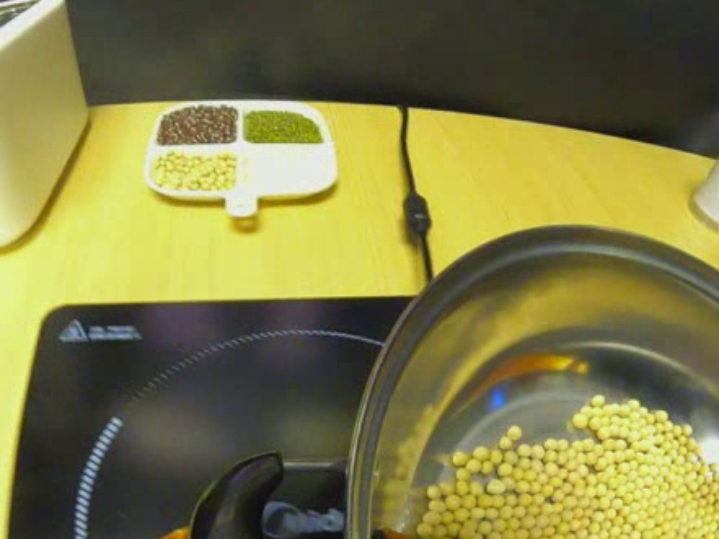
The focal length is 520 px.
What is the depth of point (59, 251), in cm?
34.2
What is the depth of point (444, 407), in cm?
19.0
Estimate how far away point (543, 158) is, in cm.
45.2
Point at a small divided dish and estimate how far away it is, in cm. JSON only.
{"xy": [202, 162], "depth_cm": 39.8}
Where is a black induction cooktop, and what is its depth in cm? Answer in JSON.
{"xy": [181, 386], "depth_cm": 22.9}
